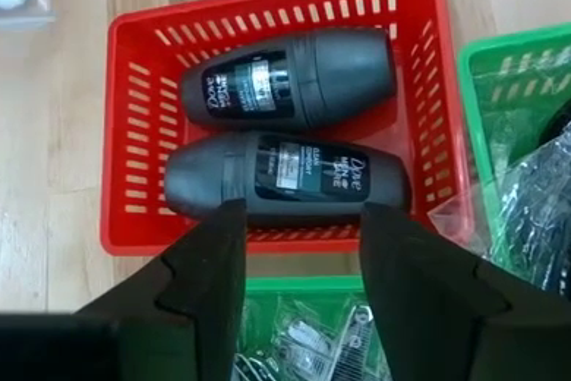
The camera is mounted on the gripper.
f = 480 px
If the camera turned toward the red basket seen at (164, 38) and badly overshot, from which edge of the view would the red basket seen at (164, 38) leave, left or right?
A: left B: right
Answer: B
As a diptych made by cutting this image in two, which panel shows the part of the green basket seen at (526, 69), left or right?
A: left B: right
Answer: B
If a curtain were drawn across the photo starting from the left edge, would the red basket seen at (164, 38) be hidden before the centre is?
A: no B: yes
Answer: B
